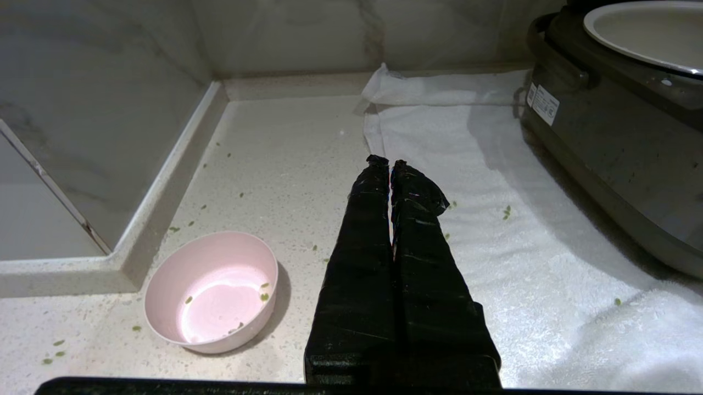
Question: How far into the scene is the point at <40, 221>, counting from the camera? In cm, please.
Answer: About 31.9 cm.

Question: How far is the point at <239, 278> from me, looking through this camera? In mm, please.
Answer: Its depth is about 383 mm.

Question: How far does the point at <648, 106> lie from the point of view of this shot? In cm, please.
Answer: Around 30.2 cm.

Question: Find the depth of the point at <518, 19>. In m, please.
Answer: Depth: 0.604 m.

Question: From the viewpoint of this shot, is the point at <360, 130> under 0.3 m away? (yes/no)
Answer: No.

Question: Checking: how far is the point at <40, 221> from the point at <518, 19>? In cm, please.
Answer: My estimate is 70.6 cm.

